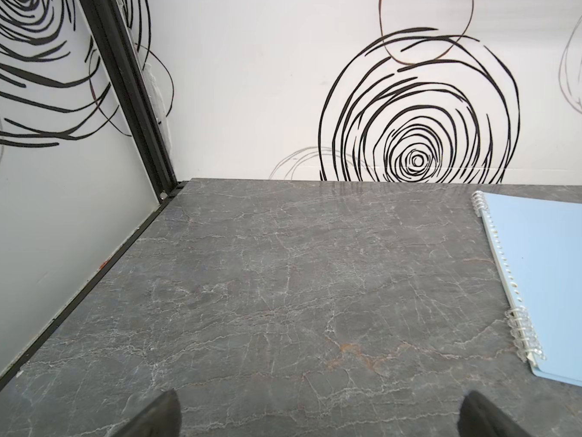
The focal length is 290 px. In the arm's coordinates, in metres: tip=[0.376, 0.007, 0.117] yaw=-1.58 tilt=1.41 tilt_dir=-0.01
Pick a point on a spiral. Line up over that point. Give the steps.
Spiral: at (424, 121)
Going straight down, the gripper lands: below the picture
Offset right in the picture ≈ 0.160 m
Offset up in the picture ≈ 0.417 m
Picture right, in the arm's axes = (cos(yaw), sin(yaw)) = (cos(-1.58), sin(-1.58)) = (-0.009, -1.000)
Picture up, in the arm's axes = (-sin(yaw), cos(yaw)) = (1.000, -0.009)
Move = offset right × picture right + offset up × picture up = 0.160 × (-0.009, -1.000) + 0.417 × (1.000, -0.009) = (0.416, -0.164) m
Goal = tip + move = (0.376, 0.007) + (0.416, -0.164) = (0.792, -0.157) m
Distance to move = √(0.416² + (-0.164)²) = 0.447 m
Lined up to begin with (within 0.02 m)? 0.447 ≥ 0.02, so no
